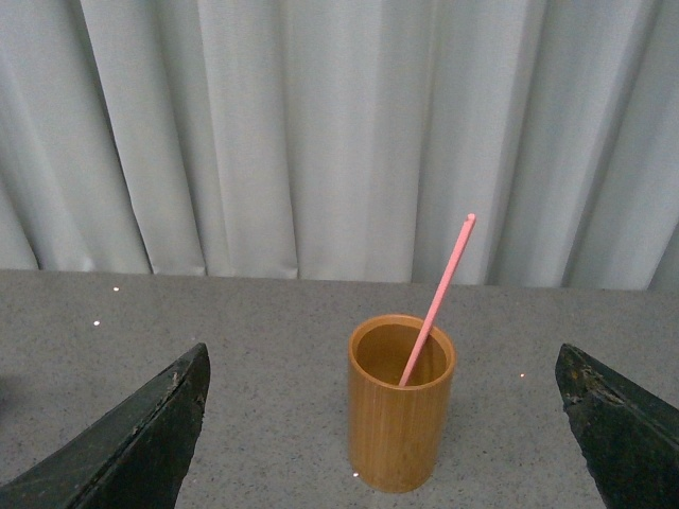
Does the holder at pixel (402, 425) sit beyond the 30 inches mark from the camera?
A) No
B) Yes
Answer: A)
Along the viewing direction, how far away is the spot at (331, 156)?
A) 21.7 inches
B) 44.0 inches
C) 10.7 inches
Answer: A)
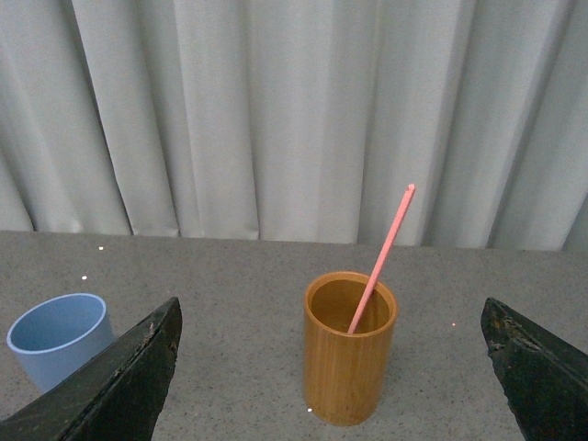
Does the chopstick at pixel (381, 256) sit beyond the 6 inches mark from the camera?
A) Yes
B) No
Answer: A)
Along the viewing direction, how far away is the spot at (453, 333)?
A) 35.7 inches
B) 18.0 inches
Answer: B)
